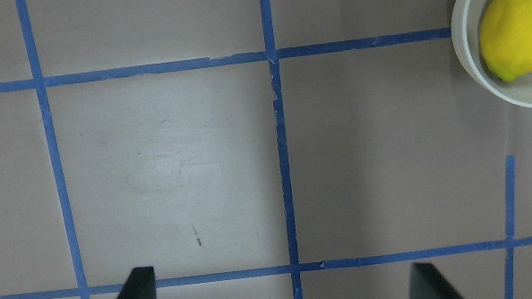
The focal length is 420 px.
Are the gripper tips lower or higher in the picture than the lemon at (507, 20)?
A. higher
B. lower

B

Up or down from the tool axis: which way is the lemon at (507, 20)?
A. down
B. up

B

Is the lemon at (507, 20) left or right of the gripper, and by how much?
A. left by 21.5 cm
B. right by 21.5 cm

B

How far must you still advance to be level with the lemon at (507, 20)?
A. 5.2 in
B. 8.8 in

B

